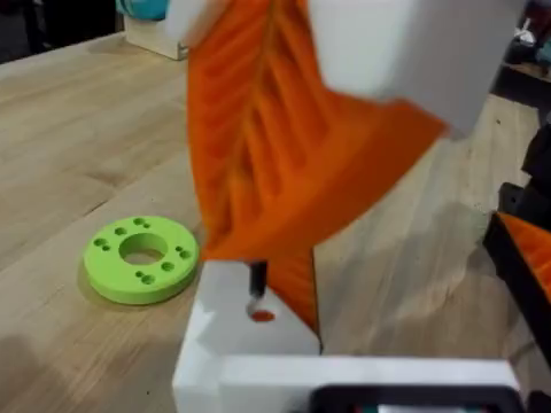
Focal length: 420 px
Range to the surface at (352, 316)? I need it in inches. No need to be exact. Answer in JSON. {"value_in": 14}
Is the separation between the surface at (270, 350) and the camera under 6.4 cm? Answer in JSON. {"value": false}
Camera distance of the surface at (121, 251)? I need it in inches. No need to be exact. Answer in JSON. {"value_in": 14}
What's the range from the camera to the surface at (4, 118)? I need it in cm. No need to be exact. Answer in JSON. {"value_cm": 51}
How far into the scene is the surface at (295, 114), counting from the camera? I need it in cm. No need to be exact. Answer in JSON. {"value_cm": 10}
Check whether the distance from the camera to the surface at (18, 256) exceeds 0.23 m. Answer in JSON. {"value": true}
